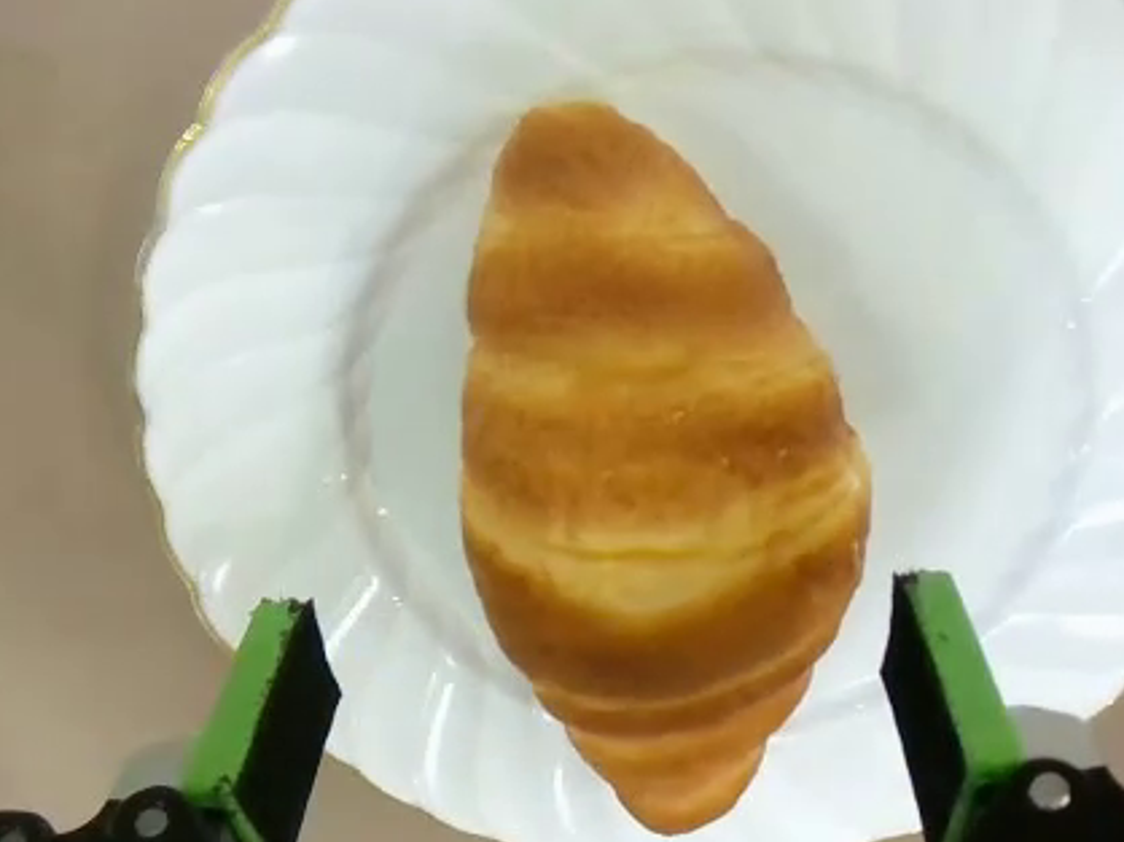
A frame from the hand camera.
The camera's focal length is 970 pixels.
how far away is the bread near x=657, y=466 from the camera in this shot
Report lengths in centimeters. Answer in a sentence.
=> The depth is 13.7 centimetres.
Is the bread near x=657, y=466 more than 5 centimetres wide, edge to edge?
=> Yes
